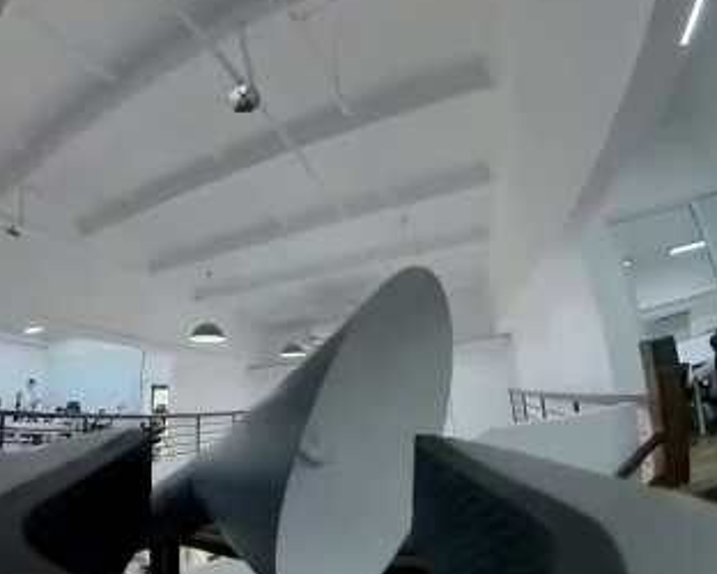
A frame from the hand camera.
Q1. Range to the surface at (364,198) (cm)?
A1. It's about 440.0 cm away.

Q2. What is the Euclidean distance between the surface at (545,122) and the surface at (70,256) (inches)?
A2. Estimated: 222.7 in.

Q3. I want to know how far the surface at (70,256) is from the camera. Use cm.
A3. The surface at (70,256) sits about 384.0 cm away.

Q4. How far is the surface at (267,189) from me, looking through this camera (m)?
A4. Approximately 3.900 m.

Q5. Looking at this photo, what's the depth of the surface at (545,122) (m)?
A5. 2.248 m, roughly.

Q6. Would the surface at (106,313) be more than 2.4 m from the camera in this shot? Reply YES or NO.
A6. YES

